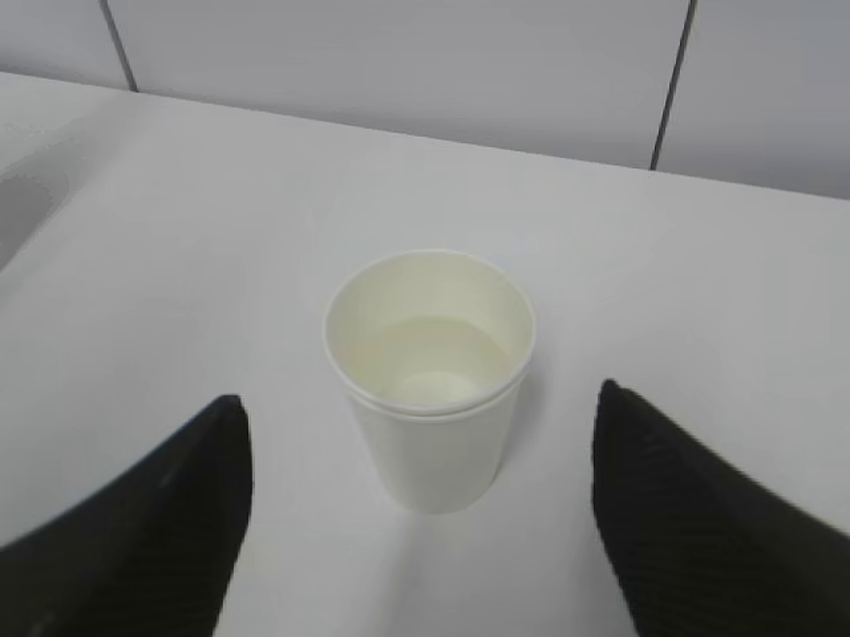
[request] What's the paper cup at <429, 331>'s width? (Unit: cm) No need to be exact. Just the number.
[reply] 7
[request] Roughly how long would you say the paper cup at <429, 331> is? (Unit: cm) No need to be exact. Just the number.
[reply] 10
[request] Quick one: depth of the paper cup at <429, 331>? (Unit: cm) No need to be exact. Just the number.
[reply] 28
